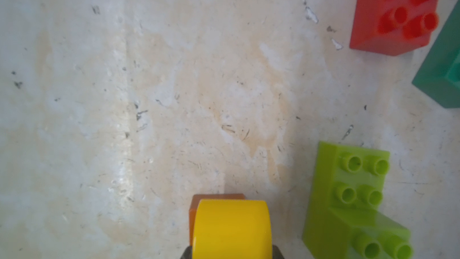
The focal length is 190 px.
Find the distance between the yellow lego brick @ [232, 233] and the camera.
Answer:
About 2.9 inches.
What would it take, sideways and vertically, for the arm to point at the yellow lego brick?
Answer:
Left: 0.0 inches, up: 1.0 inches.
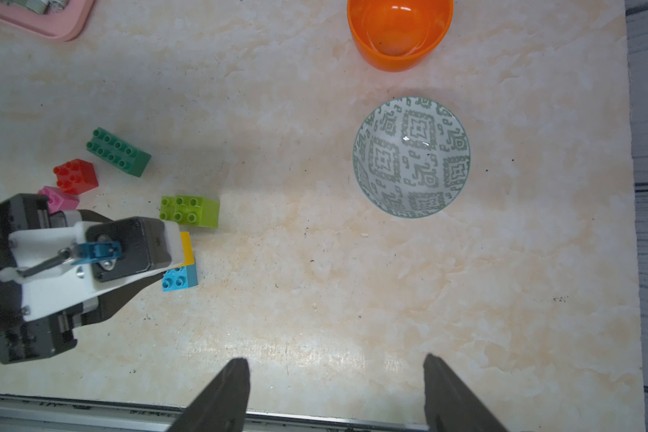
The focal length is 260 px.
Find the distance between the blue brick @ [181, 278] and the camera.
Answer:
About 11.5 inches.
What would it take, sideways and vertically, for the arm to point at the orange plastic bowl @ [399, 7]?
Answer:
Right: 2.7 inches, up: 6.2 inches.
